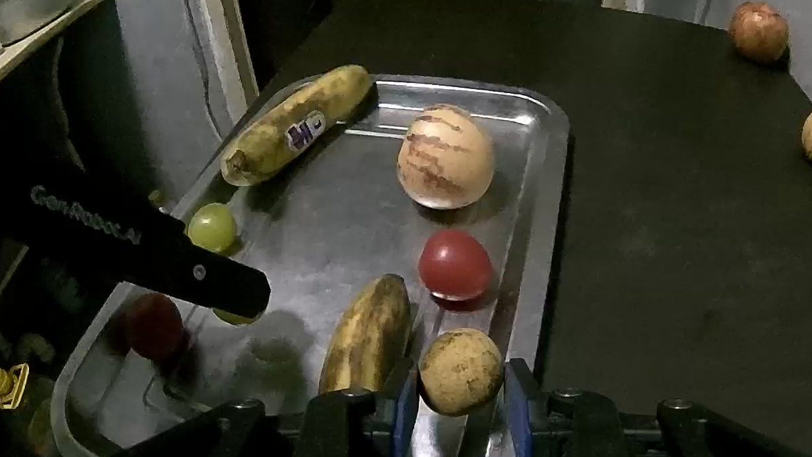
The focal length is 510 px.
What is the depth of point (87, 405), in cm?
17.9
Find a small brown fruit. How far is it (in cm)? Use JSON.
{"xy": [462, 372], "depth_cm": 13.8}
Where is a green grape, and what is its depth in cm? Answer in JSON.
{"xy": [212, 225], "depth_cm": 23.8}
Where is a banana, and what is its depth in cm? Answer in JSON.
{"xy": [301, 121], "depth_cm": 29.1}
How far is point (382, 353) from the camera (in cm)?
18.3
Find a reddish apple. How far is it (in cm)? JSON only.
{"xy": [758, 32], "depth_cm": 38.9}
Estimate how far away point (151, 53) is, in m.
0.84
